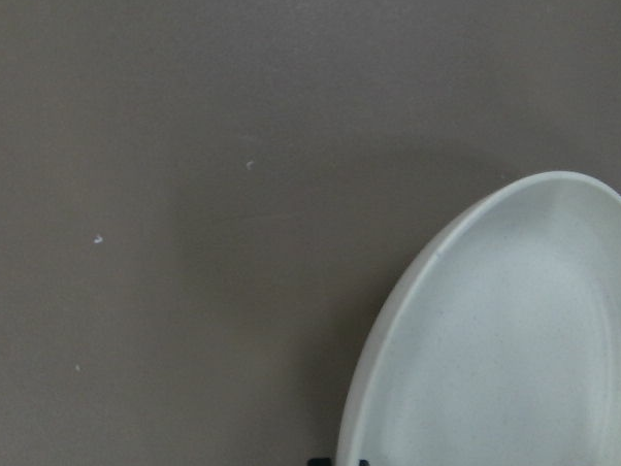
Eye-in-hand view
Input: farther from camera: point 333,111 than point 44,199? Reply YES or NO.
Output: YES
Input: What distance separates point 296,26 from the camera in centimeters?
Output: 17.2
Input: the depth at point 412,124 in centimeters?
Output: 19.4
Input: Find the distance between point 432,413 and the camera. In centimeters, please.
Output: 18.7
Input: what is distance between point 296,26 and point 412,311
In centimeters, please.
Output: 11.2
